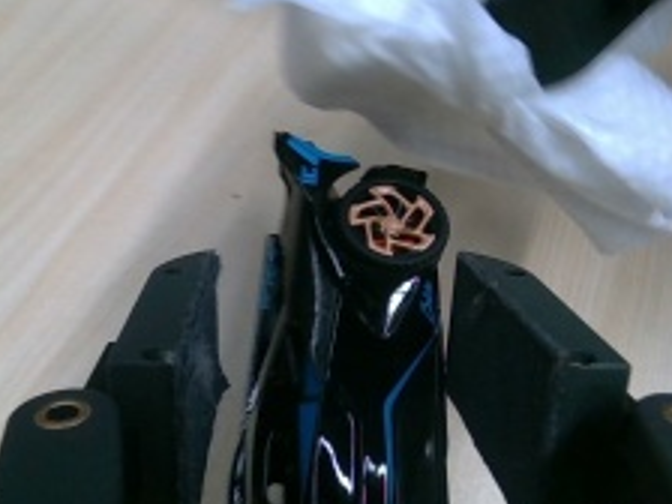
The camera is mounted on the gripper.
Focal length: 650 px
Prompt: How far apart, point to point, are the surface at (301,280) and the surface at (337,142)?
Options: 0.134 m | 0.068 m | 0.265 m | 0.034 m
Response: 0.134 m

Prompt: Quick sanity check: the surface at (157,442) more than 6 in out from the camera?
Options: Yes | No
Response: No

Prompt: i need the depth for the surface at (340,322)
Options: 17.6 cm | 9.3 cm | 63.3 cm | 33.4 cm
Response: 9.3 cm

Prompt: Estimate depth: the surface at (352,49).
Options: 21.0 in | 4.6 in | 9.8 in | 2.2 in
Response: 4.6 in

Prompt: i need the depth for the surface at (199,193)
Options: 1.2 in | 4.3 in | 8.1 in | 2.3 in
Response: 8.1 in

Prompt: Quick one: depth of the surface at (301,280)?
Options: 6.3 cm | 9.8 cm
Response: 9.8 cm

